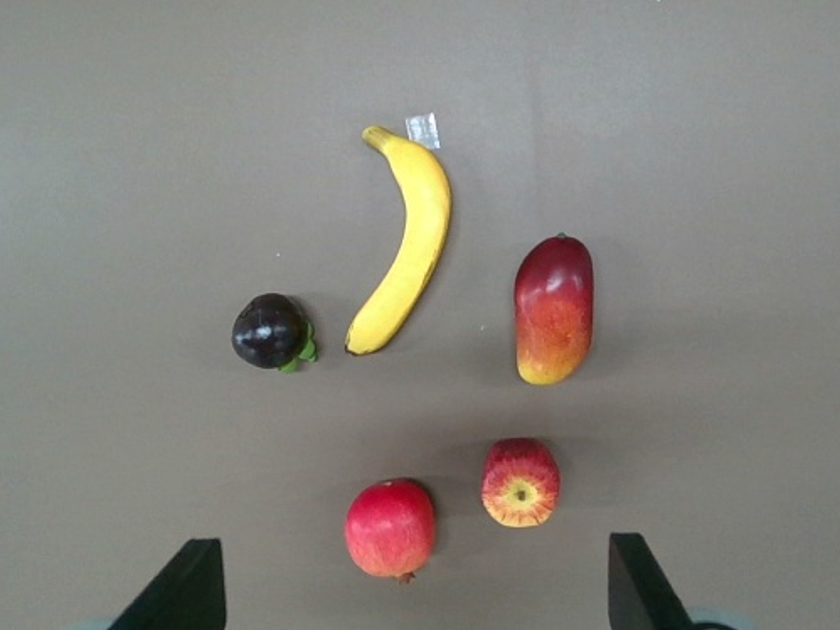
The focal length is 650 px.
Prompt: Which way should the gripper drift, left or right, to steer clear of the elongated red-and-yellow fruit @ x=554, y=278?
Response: left

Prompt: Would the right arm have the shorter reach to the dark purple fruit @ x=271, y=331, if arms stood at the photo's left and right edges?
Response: no

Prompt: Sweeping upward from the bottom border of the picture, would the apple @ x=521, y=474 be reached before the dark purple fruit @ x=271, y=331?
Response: yes

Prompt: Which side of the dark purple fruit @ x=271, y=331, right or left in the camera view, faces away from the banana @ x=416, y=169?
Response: left

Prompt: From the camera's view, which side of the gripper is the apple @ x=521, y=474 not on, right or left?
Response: left

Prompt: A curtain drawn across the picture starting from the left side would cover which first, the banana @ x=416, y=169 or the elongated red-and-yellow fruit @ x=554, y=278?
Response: the banana

